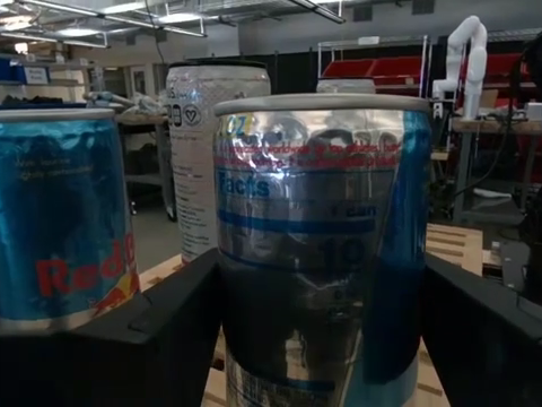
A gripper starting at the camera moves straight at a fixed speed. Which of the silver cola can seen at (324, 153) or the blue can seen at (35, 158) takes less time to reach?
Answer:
the silver cola can
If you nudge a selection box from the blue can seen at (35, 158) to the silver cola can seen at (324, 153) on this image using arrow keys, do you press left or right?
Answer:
right
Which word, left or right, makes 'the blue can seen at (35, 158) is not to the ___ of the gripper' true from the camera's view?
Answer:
right
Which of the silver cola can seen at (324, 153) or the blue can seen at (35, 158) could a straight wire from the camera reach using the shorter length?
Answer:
the silver cola can
